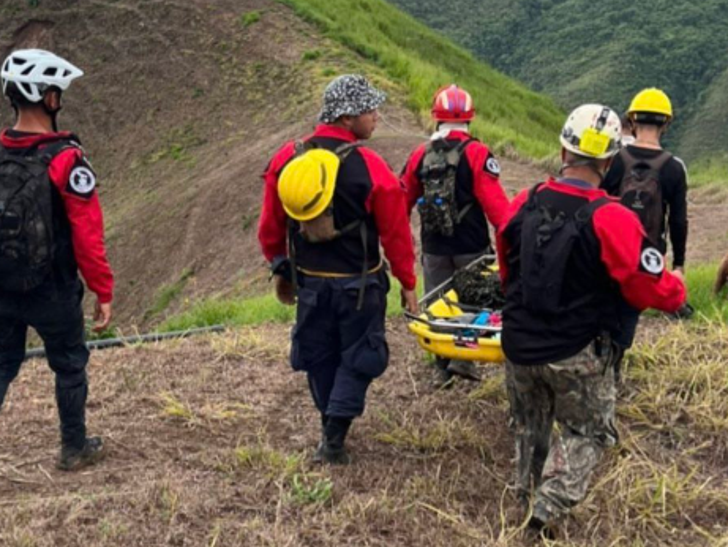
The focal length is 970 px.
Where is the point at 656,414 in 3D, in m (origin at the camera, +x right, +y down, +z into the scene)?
(1.56, 0.76, 5.29)

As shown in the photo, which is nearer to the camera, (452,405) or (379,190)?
(379,190)

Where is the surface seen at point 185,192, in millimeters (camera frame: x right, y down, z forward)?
(-3199, -1459, 17223)

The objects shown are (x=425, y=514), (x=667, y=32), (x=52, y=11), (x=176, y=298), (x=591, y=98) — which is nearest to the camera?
(x=425, y=514)

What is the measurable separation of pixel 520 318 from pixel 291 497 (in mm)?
1253

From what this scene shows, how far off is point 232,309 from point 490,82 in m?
20.5

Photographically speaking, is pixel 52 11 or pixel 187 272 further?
pixel 52 11

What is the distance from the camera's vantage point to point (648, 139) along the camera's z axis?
5.56 metres

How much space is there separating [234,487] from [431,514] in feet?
2.91

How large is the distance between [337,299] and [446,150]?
4.71 feet

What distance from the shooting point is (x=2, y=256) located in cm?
403

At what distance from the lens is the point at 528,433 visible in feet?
13.8

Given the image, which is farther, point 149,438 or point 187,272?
point 187,272

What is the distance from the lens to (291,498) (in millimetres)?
4169

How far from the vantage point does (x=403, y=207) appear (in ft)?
14.5

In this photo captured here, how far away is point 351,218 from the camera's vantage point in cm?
443

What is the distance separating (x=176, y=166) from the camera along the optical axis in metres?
19.3

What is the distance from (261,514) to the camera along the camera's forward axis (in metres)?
4.08

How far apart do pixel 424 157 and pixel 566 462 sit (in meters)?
2.27

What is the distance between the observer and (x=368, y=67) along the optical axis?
20.3m

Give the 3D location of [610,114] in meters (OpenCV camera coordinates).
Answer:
(0.94, -0.61, 3.78)

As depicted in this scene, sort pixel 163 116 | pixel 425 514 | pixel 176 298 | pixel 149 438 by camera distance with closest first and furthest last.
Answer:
pixel 425 514 < pixel 149 438 < pixel 176 298 < pixel 163 116

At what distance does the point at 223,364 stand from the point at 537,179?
8371 millimetres
